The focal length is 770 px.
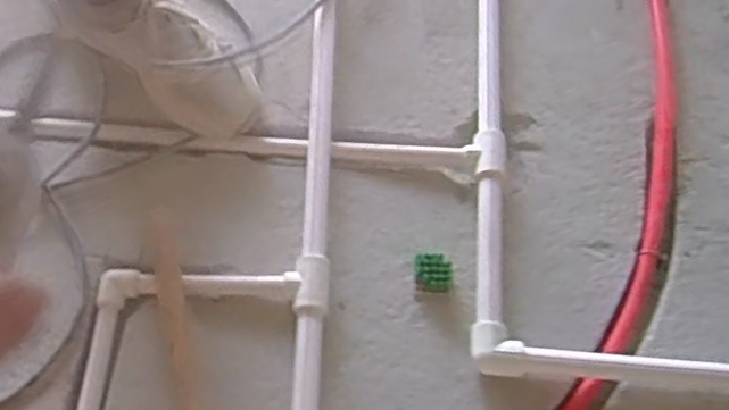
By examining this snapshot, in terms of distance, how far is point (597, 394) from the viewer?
790 mm

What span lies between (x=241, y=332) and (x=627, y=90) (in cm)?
57.6

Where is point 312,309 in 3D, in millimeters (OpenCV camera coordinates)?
(-55, 109, 780)

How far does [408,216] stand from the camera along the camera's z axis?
874mm

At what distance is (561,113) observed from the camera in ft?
3.125

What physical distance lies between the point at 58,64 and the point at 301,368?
489 mm

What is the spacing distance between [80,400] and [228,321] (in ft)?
0.544

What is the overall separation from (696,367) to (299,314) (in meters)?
0.404

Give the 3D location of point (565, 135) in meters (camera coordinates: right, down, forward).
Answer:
(0.238, -0.081, 0.933)

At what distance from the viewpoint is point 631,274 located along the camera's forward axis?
33.58 inches

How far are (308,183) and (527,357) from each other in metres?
0.299

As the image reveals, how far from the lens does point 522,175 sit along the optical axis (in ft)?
2.972

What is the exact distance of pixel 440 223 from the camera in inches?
34.10

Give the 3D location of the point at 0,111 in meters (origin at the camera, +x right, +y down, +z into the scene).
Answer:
(-0.430, -0.109, 0.888)

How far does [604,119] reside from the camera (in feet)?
3.204

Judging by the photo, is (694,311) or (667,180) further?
(667,180)

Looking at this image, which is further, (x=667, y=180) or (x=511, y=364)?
(x=667, y=180)

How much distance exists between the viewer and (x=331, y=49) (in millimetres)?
950

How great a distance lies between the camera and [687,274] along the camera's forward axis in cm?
85.3

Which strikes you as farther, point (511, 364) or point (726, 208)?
point (726, 208)

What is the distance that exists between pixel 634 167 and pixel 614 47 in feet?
0.646
